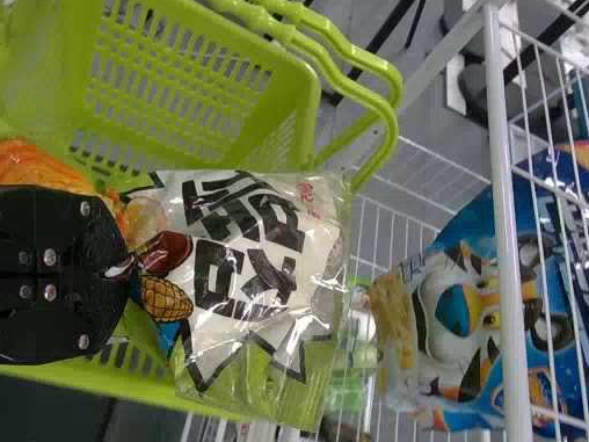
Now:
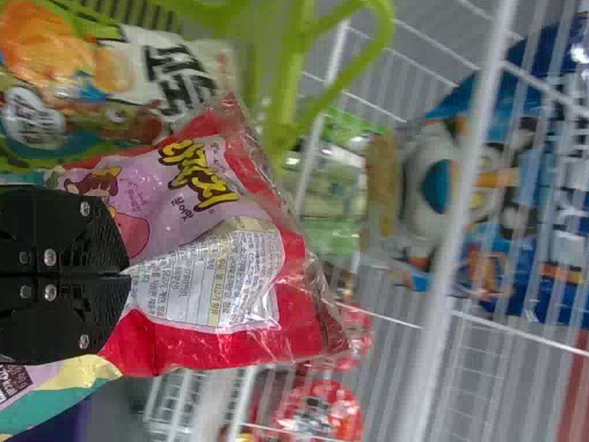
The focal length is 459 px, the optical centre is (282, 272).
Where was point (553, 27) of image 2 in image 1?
[528, 160]
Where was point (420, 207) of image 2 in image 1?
[441, 332]
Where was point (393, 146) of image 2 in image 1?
[400, 281]
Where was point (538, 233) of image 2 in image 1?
[576, 341]
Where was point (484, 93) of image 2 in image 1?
[503, 189]
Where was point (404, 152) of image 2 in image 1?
[411, 284]
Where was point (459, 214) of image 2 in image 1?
[513, 298]
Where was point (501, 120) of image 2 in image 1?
hidden
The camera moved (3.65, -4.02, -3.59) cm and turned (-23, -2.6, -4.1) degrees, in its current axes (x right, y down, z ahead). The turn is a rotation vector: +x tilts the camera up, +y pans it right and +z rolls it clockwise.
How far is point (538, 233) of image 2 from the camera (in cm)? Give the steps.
Match in image 1: (576, 341)
Lens distortion: small
Without the rotation = (576, 341) rotated by (23, 2.6, 4.1) degrees = (611, 176)
Disparity in x = 611 - 538 = 73 px
Pixels from centre = 611 - 282 = 329 px
Depth = (focal length * move right - pixels from centre * move ahead) / disparity = (459 * 3.65 - 329 * (-3.59)) / 73 = (1675.35 - (-1181.11)) / 73 = 2856.46 / 73 = 39.1 cm
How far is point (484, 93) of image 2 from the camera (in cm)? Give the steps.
Match in image 1: (503, 189)
Lens distortion: small
Without the rotation = (503, 189) rotated by (23, 2.6, 4.1) degrees = (584, -12)
Disparity in y = -12 - 93 = -105 px
Pixels from centre = -12 - 272 = -284 px
Depth = (focal length * move down - pixels from centre * move ahead) / disparity = (459 * (-4.02) - (-284) * (-3.59)) / (-105) = (-1845.18 - 1019.56) / (-105) = -2864.74 / (-105) = 27.3 cm
